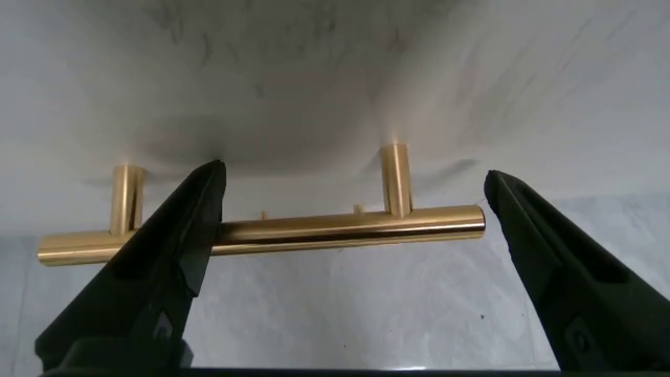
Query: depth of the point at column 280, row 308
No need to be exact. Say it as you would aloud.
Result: fifty centimetres
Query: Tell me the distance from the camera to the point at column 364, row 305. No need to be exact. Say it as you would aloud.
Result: forty-nine centimetres
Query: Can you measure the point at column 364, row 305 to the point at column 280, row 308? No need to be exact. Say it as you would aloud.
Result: twelve centimetres
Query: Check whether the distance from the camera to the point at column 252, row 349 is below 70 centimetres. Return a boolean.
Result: true
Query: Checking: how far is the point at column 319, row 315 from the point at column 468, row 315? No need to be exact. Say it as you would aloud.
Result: twenty-one centimetres
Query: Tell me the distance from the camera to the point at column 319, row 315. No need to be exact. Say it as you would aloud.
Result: forty-nine centimetres
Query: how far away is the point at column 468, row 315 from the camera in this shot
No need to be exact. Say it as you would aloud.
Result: forty-eight centimetres
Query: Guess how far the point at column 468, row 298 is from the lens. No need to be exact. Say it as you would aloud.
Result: forty-nine centimetres
